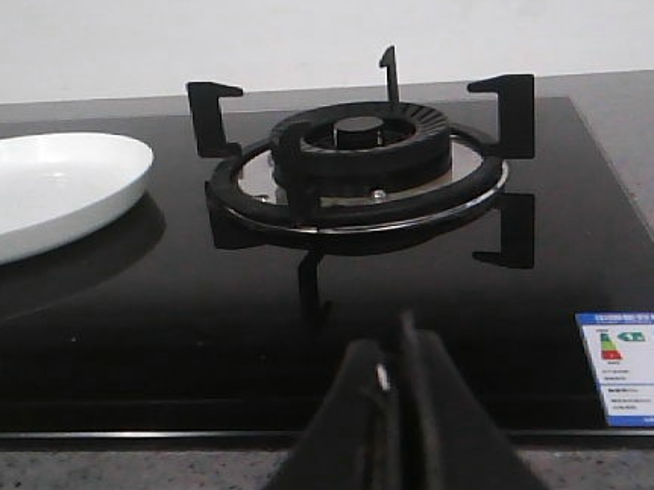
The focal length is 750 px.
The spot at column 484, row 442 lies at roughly 0.08 m from the camera.
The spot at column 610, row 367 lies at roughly 0.26 m from the camera.
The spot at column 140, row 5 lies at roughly 0.71 m from the camera.
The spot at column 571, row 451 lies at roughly 0.23 m from the camera.
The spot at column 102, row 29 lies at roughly 0.73 m from the camera.
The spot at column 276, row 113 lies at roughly 0.63 m from the camera.
